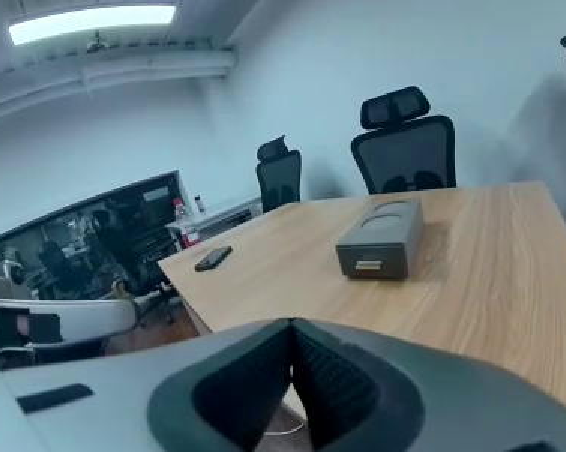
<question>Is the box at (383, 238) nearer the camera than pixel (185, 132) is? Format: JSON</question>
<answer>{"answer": true}</answer>
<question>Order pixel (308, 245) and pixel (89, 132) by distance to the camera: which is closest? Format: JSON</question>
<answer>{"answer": "pixel (308, 245)"}</answer>
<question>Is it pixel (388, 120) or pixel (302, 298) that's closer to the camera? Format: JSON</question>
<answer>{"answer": "pixel (302, 298)"}</answer>
